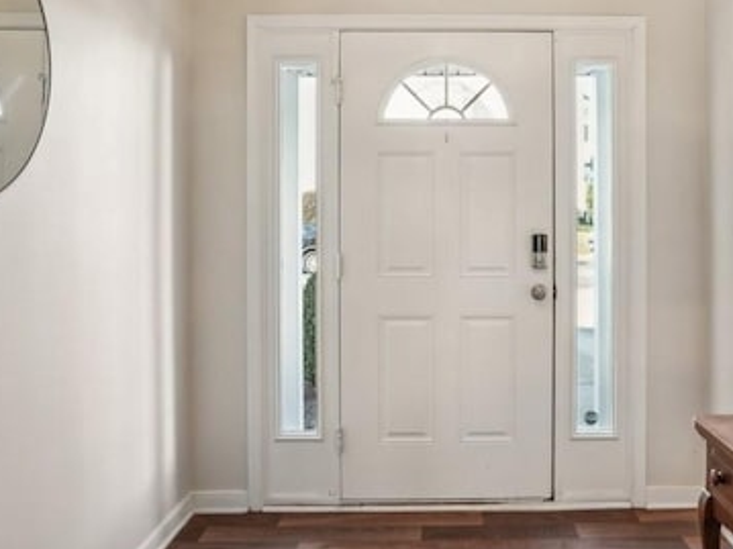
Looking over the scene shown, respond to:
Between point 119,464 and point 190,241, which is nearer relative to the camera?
point 119,464

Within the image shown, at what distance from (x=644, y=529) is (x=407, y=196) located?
1679 mm

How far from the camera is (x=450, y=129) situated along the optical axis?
2.65 metres

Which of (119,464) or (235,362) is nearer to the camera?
(119,464)

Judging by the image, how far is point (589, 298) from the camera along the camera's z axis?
271 cm

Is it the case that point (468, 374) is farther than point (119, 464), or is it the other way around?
point (468, 374)

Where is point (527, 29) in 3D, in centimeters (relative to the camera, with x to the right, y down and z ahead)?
(70, -106, 257)

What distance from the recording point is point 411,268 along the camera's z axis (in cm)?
274

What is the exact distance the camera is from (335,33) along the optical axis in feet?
8.73

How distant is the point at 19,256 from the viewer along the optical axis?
5.70 feet

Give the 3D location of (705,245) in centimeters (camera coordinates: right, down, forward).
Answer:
(147, -12, 257)

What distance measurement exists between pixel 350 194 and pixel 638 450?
1.67 meters

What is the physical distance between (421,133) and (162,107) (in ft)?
3.41

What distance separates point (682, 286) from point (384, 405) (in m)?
1.40

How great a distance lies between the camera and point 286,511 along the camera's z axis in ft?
9.43

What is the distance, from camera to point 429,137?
2664 millimetres

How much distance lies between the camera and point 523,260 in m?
2.68

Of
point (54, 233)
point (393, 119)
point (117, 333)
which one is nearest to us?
point (54, 233)

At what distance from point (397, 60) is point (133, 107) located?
3.49 ft

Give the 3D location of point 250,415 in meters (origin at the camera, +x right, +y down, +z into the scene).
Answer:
(-0.48, 0.59, 2.85)

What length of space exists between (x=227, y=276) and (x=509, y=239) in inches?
48.5

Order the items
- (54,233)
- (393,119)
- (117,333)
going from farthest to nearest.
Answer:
(393,119) > (117,333) > (54,233)

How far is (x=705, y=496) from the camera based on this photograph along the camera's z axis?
1522 mm
